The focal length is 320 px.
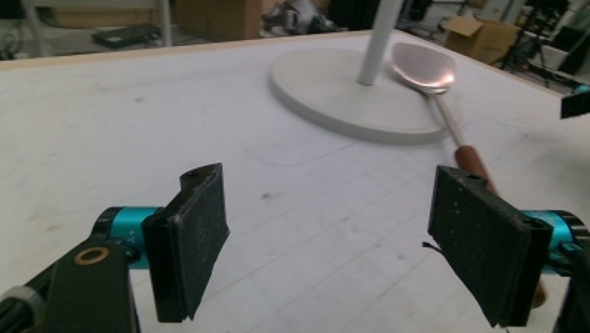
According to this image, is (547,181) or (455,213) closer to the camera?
(455,213)

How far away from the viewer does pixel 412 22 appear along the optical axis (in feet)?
11.313

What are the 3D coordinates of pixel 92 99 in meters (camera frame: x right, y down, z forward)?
(-0.167, -0.055, 0.265)

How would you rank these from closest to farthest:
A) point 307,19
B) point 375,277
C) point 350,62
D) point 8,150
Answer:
point 375,277 → point 8,150 → point 350,62 → point 307,19

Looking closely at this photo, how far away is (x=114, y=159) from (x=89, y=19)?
2328 millimetres

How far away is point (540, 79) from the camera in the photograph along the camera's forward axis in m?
2.726

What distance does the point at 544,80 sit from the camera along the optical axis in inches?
107.48

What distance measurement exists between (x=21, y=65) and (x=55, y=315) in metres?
0.343

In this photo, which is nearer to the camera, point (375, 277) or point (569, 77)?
point (375, 277)

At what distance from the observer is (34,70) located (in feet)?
0.951

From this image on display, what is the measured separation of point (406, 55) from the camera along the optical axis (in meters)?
0.390

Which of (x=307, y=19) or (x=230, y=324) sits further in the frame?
(x=307, y=19)

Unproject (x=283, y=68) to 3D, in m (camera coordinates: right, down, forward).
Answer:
(-0.012, -0.106, 0.350)

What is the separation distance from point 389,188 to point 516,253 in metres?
0.166

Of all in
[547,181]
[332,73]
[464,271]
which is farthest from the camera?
[332,73]

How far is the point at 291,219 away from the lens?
7.66 inches

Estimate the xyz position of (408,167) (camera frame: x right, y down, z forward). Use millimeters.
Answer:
(91, 1, 258)

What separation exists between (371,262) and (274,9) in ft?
8.789

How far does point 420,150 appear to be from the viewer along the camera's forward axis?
0.281 m

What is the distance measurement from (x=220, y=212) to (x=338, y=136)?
0.194m

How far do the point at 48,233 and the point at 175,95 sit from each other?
0.539ft

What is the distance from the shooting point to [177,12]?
2.180 m

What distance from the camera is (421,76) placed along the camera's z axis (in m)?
0.366
